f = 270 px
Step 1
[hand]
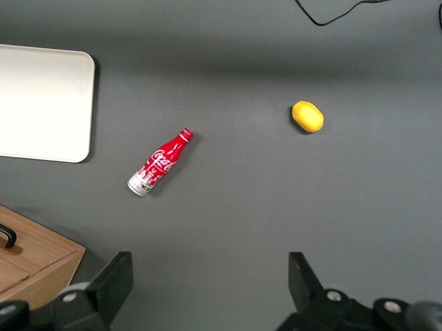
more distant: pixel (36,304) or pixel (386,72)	Pixel (386,72).
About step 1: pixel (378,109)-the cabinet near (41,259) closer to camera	The cabinet near (41,259).
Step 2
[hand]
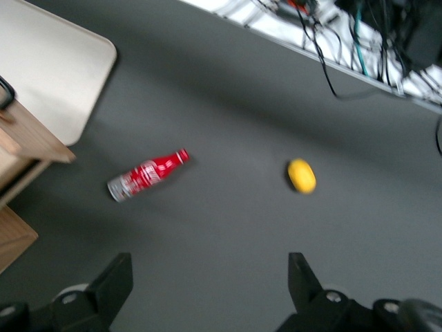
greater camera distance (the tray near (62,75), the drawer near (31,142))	The tray.
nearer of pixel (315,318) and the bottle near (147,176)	Pixel (315,318).
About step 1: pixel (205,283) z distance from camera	0.673 metres.
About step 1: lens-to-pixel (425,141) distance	0.652 metres.
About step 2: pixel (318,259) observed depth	0.678 metres.
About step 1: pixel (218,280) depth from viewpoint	0.672 metres.
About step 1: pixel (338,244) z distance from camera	0.667 metres.
